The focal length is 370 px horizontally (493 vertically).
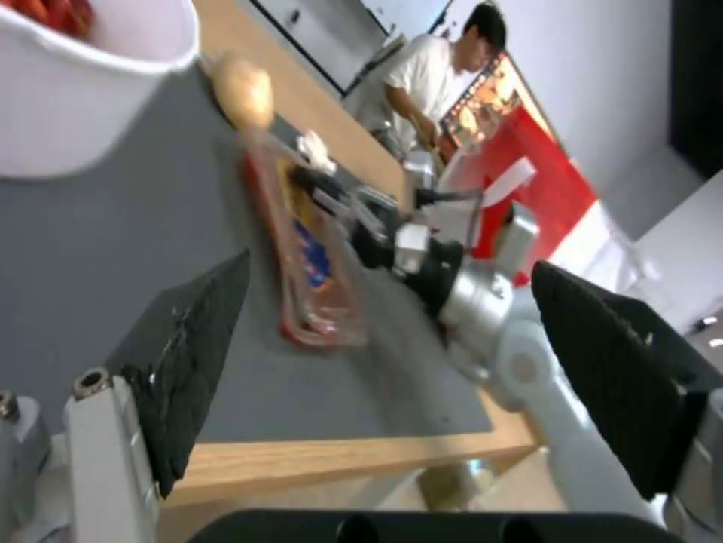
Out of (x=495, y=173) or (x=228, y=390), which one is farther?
(x=495, y=173)

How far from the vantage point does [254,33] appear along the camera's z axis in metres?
0.672

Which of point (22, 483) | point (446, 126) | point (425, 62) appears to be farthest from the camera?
point (425, 62)

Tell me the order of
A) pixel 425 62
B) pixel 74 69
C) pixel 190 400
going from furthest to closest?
pixel 425 62
pixel 74 69
pixel 190 400

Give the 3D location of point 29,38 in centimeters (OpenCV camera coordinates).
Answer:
(-13.9, -7.4, 15.3)

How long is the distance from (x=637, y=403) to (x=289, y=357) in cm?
26.1

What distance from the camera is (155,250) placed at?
0.263 m

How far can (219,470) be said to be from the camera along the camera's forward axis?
224 millimetres

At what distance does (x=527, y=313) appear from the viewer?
14.08 inches

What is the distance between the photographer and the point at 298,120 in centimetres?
61.2

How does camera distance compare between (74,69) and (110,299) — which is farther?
(110,299)

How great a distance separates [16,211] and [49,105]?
0.057m

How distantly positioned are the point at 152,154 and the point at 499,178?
1.477 feet

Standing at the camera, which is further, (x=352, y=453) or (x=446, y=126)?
(x=446, y=126)

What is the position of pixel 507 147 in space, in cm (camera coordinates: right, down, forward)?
(22.4, -14.4, 56.1)

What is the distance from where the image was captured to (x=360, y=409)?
0.343 meters

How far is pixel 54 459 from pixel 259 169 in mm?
300

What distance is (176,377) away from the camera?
0.082 m

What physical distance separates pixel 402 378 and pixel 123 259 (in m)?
0.292

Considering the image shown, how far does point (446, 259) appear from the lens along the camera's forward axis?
36.8cm

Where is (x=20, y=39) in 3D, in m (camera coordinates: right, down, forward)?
(-0.141, -0.073, 0.152)

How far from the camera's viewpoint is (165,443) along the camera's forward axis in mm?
78

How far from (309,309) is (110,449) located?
0.808 ft
